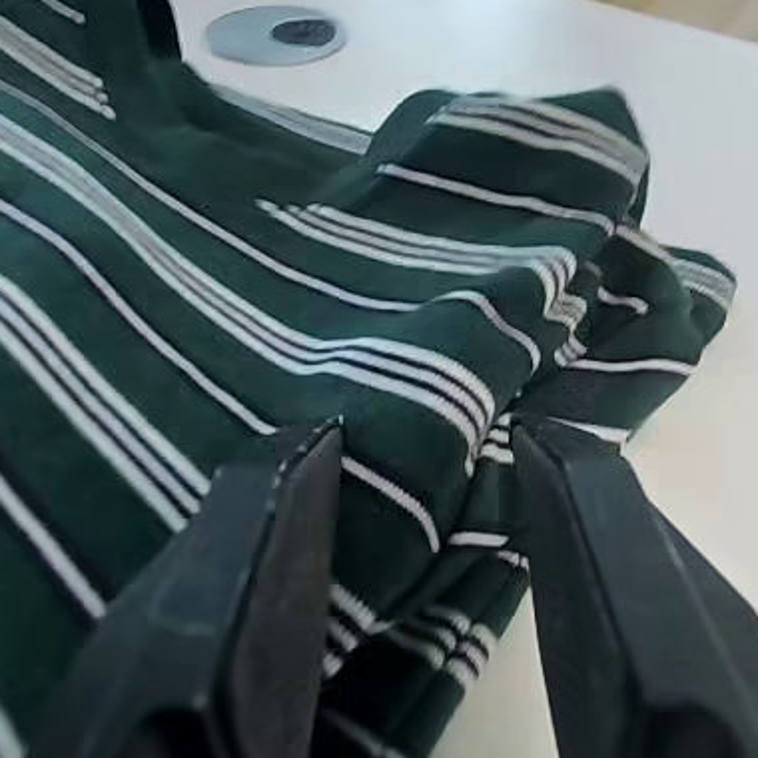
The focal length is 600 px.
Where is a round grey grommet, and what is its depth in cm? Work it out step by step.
Pixel: (276, 34)
Opposite edges: (206, 35), (344, 35)
Size in the image = 344 - 206 = 138 px
True size ≈ 6.0 cm
Depth = focal length * true size / size in the image = 600 * 6.0 / 138 = 26.1 cm
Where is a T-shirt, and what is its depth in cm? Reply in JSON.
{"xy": [68, 268], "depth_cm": 14.8}
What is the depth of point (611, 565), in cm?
6.2
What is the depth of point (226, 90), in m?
0.219
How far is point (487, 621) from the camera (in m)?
0.109
